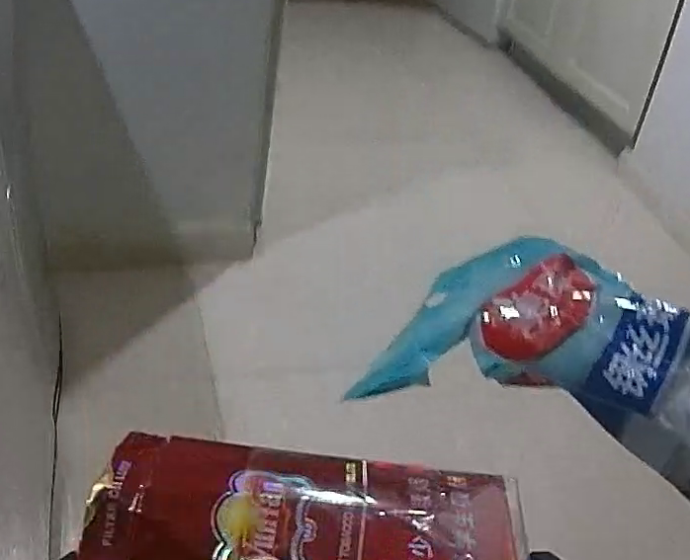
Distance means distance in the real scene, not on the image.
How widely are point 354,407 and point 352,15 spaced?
2.079 m

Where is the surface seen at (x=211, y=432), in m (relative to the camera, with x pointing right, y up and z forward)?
(-0.195, -0.220, 1.050)

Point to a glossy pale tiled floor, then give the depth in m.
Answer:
(412,146), 1.889 m

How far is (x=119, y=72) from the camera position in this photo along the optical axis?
110.8 centimetres

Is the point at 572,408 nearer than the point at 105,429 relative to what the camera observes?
No

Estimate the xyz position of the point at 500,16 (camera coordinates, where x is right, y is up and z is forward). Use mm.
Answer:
(569, 980, 2558)

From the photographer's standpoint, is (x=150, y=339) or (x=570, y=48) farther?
(x=570, y=48)

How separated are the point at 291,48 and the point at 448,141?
74.0cm

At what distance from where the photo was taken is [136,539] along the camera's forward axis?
4.44 inches

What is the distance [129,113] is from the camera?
115.5 centimetres

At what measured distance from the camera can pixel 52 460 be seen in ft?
3.070

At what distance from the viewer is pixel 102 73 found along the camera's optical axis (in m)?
1.100

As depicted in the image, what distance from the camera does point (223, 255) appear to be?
138.3 cm

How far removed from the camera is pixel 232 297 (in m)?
1.300

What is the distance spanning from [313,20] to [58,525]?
221.6cm

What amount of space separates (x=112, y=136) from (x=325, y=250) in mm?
483

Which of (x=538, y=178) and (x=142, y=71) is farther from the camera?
(x=538, y=178)

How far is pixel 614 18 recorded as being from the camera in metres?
1.956
